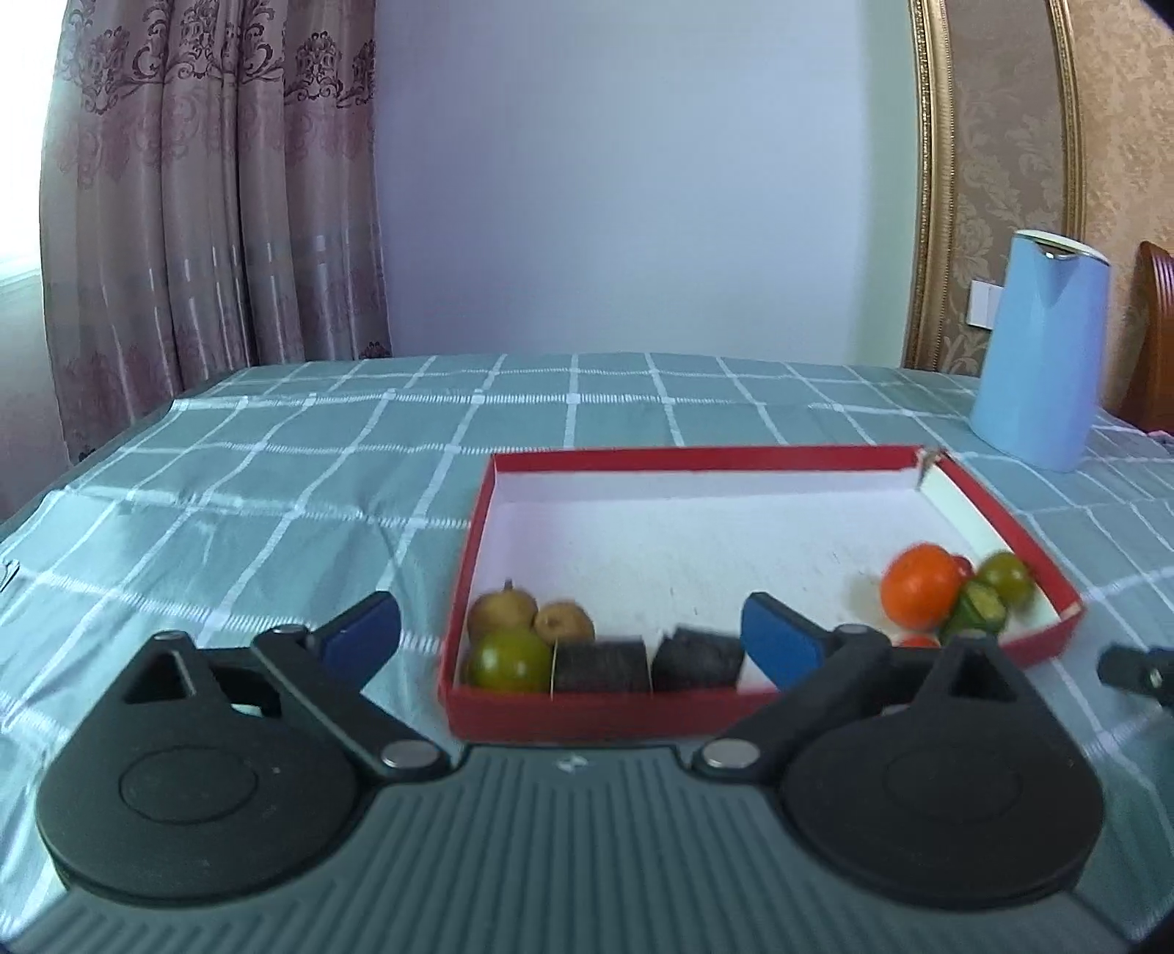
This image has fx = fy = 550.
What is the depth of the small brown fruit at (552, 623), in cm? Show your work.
Real size ≈ 2.3 cm
Edge pixels: (533, 626), (590, 618)
Size in pixels = √((590 - 533)² + (626 - 618)²) = 58 px
Depth = focal length · real size / size in pixels = 550 · 2.3 / 58 = 21.8 cm
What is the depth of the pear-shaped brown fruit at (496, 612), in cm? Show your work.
Real size ≈ 3.0 cm
Edge pixels: (466, 621), (535, 602)
Size in pixels = √((535 - 466)² + (621 - 602)²) = 72 px
Depth = focal length · real size / size in pixels = 550 · 3.0 / 72 = 22.9 cm
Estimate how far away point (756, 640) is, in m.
0.126
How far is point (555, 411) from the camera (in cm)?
48.7
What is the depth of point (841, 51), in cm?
75.9
